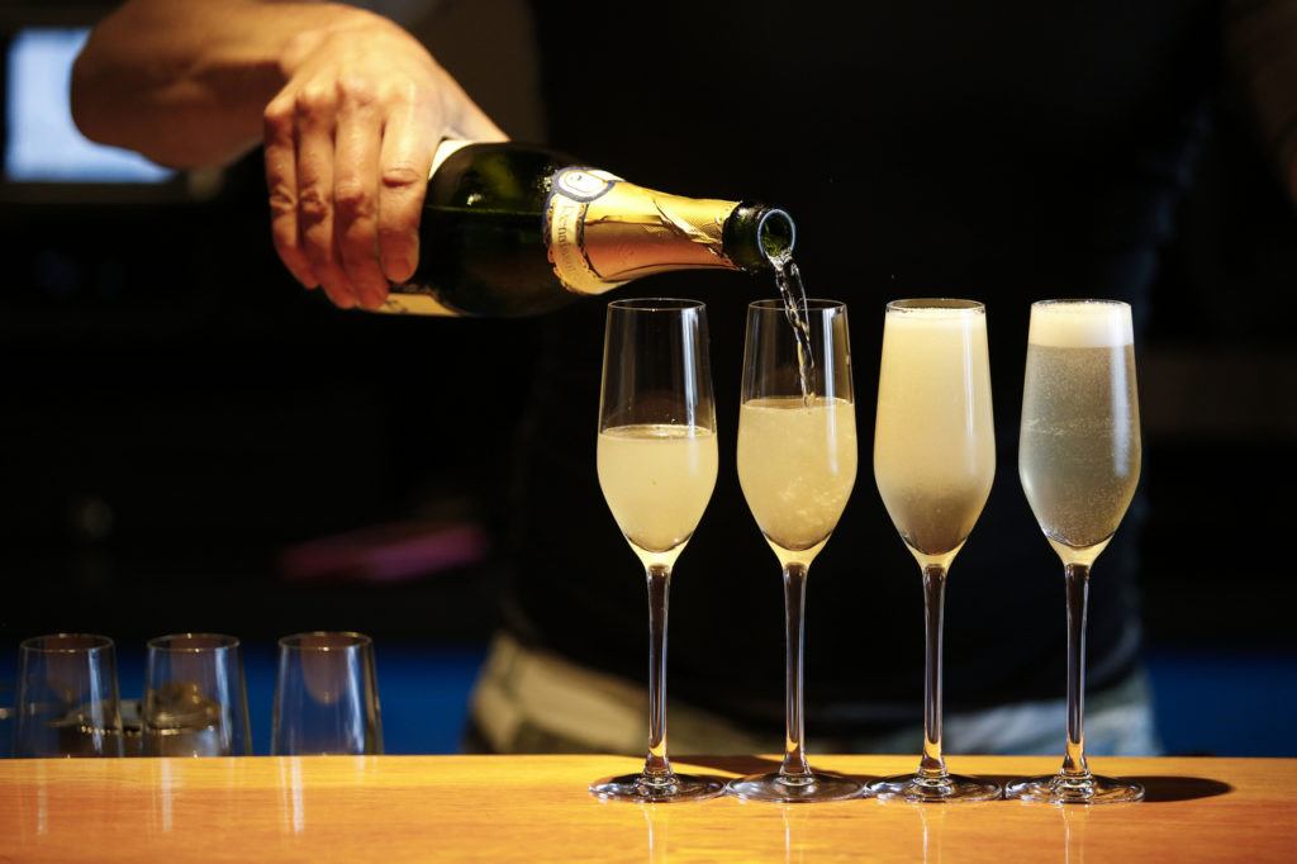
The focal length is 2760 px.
Prompt: Estimate the camera's range to the empty drinking glass seen at <326, 696>. [feet] Round it.
Response: 4 ft

Prompt: Estimate the camera's range to the champagne bottle seen at <563, 235>. [feet] Round it.
Response: 4 ft

Prompt: Estimate the camera's range to the sparkling wine in glass seen at <1079, 487>. [feet] Round it.
Response: 4 ft

Prompt: Estimate the camera's range to the gold foil on bottle neck seen at <654, 232>. [feet] Round it.
Response: 4 ft

Prompt: Estimate the camera's range to the spot at pixel <892, 47>. [feet] Round it.
Response: 5 ft

Prompt: Estimate the camera's range to the champagne flute seen at <656, 490>. [feet] Round it.
Response: 4 ft

Prompt: If I drew a straight line from the gold foil on bottle neck seen at <654, 232> to the empty drinking glass seen at <326, 696>, how long would it be? [feet] Round it.
Response: 1 ft

